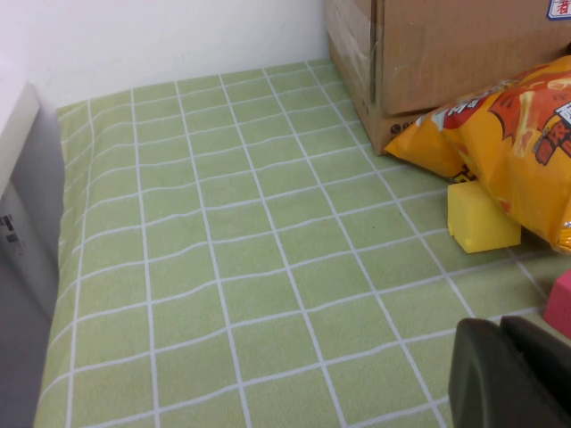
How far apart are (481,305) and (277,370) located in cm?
13.7

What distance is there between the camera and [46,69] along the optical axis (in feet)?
2.027

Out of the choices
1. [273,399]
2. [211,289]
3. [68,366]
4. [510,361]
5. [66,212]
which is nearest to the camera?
[510,361]

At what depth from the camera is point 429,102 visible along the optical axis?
1.458 ft

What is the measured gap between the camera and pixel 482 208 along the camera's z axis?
0.357 metres

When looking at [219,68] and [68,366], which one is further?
[219,68]

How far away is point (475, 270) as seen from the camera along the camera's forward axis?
0.370 meters

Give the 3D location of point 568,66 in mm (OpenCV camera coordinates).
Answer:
(171, -93, 324)

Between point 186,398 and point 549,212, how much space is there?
0.735 feet

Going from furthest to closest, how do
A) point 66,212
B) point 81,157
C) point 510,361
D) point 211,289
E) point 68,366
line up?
point 81,157 > point 66,212 > point 211,289 > point 68,366 > point 510,361

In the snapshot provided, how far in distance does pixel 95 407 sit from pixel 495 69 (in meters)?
0.378

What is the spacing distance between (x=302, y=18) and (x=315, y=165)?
23.5 cm

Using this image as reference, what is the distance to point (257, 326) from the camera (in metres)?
0.349

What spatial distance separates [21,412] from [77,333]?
0.559 metres

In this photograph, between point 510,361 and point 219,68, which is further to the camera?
point 219,68

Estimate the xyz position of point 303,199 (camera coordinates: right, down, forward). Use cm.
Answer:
(1.8, -1.8, 44.6)

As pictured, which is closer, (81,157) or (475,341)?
(475,341)

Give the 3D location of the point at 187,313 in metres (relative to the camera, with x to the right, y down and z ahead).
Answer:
(-0.063, 0.062, 0.362)

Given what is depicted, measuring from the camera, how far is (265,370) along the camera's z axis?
32.4cm

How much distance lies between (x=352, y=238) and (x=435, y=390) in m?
0.134

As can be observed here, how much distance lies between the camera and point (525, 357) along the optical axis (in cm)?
9.3

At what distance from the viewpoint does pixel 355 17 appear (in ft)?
1.490

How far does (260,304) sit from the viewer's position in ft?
1.191
